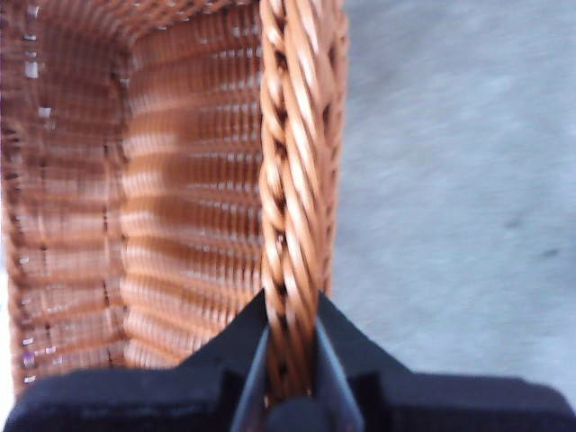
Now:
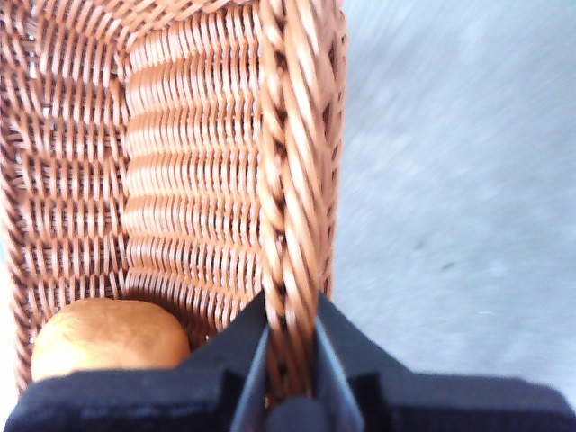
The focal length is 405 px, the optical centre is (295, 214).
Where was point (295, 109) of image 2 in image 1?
moved
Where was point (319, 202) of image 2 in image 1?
moved
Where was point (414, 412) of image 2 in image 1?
on the gripper
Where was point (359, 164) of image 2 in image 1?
[438, 109]
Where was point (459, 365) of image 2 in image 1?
[545, 375]
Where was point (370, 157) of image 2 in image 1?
[454, 102]
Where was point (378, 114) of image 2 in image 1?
[472, 42]
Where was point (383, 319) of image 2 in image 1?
[452, 310]
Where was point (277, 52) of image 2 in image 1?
moved
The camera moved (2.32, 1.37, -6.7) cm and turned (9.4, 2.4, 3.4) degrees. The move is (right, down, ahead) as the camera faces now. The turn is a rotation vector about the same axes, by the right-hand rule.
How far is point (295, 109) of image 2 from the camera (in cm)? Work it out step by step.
Match in image 1: it moved, so can't triangulate
Depth ~ 9.1 cm
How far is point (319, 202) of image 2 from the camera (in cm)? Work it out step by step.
Match in image 1: it moved, so can't triangulate
Depth ~ 9.5 cm
